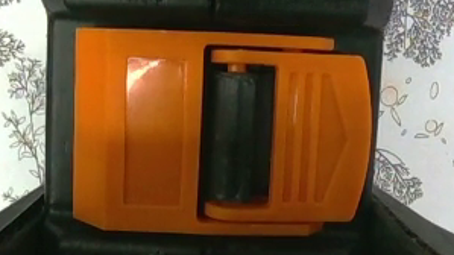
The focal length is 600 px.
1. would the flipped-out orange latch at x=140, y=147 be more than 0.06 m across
no
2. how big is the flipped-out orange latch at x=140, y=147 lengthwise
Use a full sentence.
The longest side of the flipped-out orange latch at x=140, y=147 is approximately 0.054 m.
